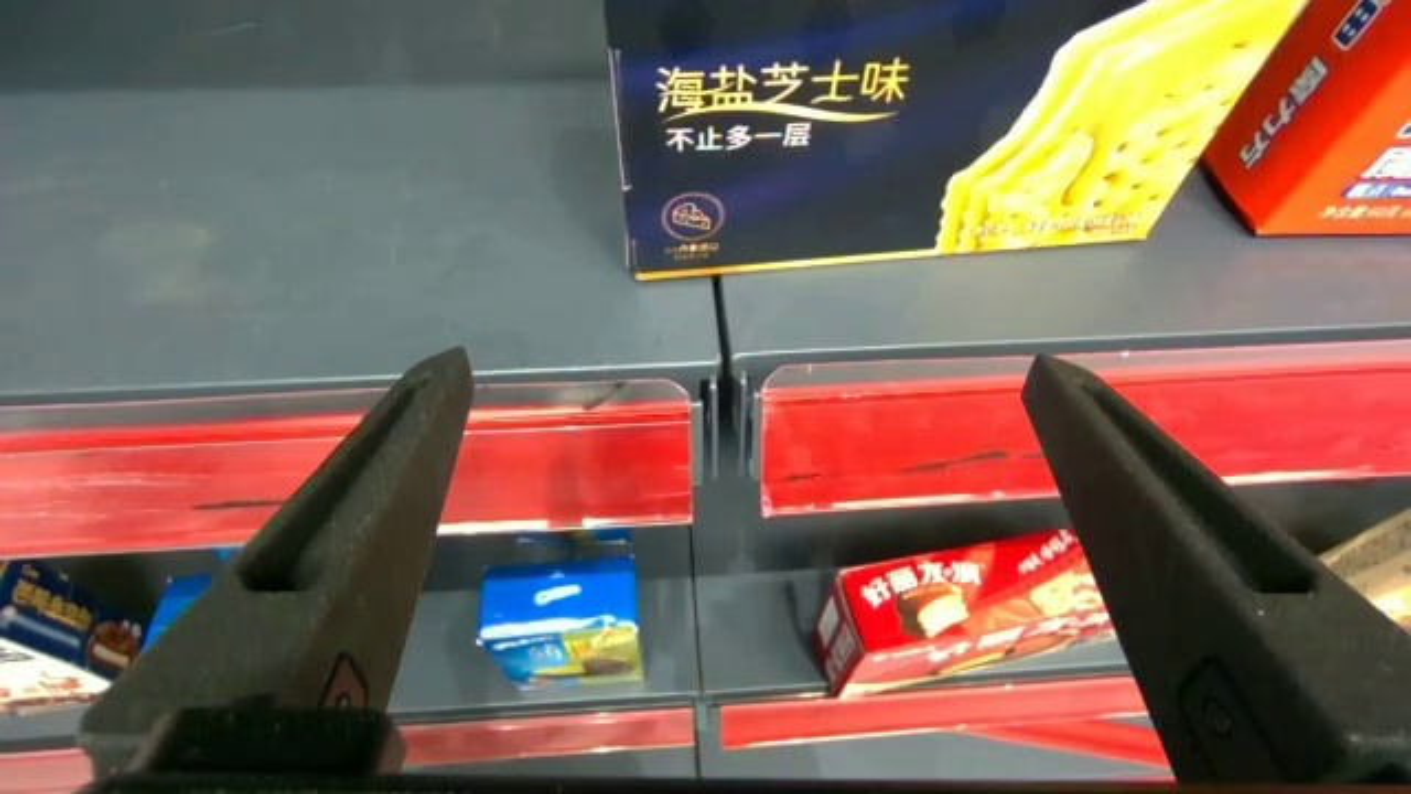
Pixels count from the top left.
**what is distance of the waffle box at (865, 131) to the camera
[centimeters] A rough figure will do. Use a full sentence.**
Along the camera's viewing axis, the waffle box at (865, 131) is 18 cm out.

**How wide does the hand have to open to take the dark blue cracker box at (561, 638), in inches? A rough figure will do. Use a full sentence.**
Width-wise, the dark blue cracker box at (561, 638) comes in at 4 in.

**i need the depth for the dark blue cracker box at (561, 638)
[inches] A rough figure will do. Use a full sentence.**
The dark blue cracker box at (561, 638) lies at roughly 17 in from the camera.

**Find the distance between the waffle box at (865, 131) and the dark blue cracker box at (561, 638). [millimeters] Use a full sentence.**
The estimated distance from the dark blue cracker box at (561, 638) to the waffle box at (865, 131) is 360 mm.

